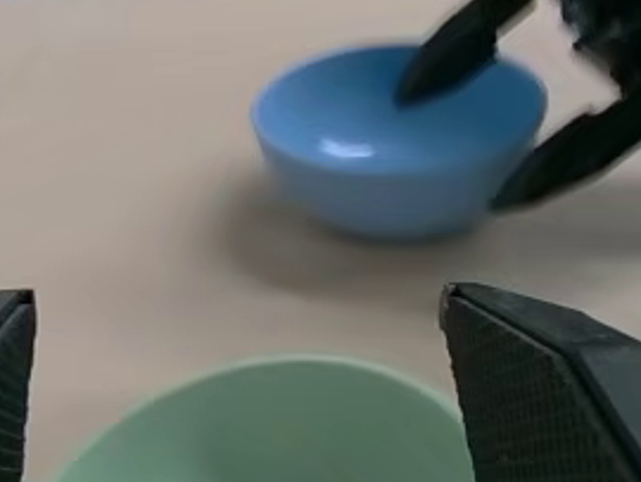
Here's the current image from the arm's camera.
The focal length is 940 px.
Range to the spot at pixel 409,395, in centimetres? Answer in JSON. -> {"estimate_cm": 25.2}
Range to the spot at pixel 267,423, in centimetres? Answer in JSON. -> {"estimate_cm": 27.0}
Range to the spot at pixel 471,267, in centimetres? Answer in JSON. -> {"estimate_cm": 40.4}
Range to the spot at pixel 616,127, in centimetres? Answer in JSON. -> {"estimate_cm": 36.9}
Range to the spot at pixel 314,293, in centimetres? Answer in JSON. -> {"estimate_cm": 39.8}
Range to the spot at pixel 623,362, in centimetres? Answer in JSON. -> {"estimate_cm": 8.0}
